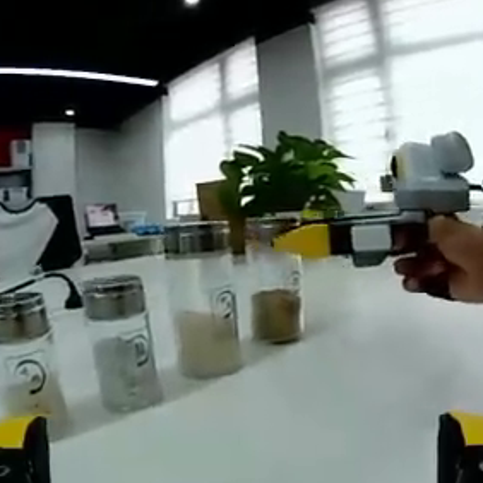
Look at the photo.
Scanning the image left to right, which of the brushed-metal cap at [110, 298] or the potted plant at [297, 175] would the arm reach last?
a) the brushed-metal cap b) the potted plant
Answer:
b) the potted plant
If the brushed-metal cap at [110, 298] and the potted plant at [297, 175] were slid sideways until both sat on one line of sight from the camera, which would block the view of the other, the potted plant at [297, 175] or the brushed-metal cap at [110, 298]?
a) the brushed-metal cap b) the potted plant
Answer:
a) the brushed-metal cap
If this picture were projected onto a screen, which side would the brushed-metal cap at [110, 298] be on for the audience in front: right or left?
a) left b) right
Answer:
a) left
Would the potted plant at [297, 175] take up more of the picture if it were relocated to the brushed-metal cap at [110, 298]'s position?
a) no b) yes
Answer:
b) yes
